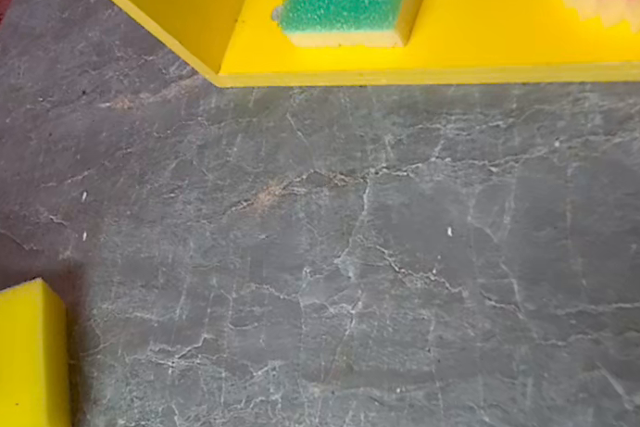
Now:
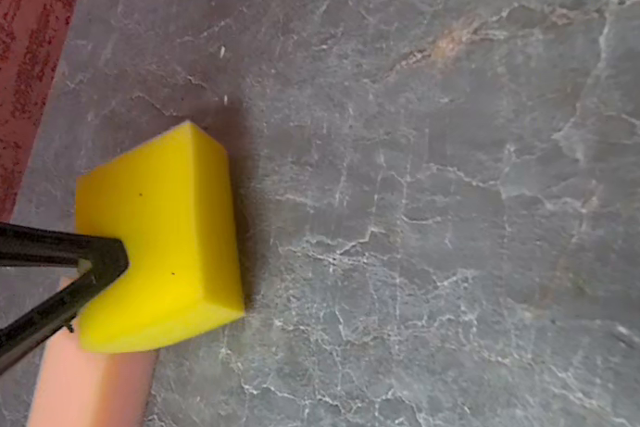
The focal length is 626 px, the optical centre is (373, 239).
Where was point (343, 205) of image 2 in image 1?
[182, 318]
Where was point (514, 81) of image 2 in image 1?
[309, 223]
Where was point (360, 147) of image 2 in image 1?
[198, 272]
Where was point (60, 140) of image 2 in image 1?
out of view
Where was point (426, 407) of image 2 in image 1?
out of view
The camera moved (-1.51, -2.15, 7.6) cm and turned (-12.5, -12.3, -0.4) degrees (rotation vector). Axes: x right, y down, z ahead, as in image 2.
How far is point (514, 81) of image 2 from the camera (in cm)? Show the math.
In image 1: (309, 223)
Lens distortion: small, but non-square pixels can throw off triangulation
Depth ≈ 21.5 cm
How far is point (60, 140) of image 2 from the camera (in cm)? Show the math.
In image 1: out of view, so can't triangulate
Depth ≈ 47.2 cm
